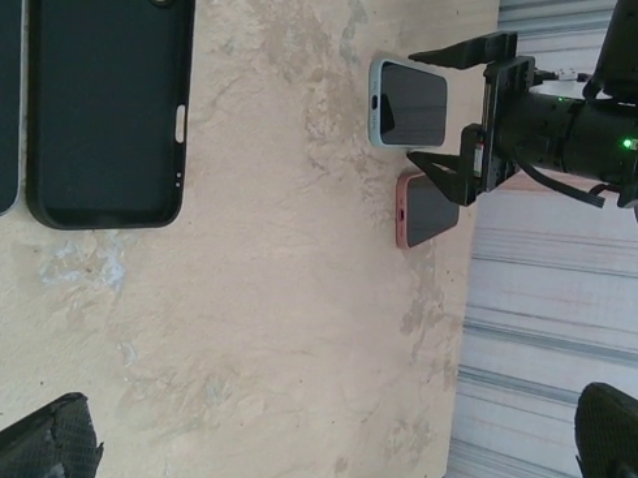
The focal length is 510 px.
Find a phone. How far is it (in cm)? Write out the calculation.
Position in the image: (406, 110)
Edges: (407, 147), (409, 63)
Apparent size = sqrt((409 - 407)^2 + (147 - 63)^2) = 84 px
Actual size ≈ 7.7 cm
Distance = focal length * actual size / apparent size = 510 * 7.7 / 84 = 46.8 cm
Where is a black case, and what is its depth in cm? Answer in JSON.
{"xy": [110, 50], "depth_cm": 22.4}
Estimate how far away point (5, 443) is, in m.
0.071
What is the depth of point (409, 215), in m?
0.497
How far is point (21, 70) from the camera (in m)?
0.196
